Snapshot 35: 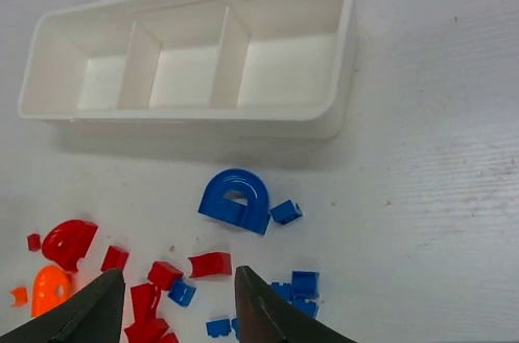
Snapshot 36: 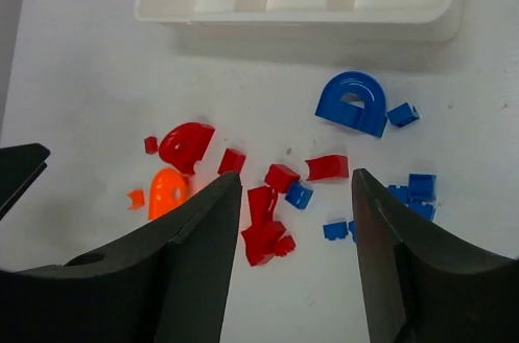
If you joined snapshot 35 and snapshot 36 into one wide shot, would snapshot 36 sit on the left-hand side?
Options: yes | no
yes
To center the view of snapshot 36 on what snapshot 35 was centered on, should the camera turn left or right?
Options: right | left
right
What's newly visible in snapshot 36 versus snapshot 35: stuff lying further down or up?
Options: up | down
down
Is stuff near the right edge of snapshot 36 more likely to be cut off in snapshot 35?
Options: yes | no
no
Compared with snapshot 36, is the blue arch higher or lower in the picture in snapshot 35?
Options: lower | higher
lower
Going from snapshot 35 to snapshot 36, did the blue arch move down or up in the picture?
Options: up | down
up
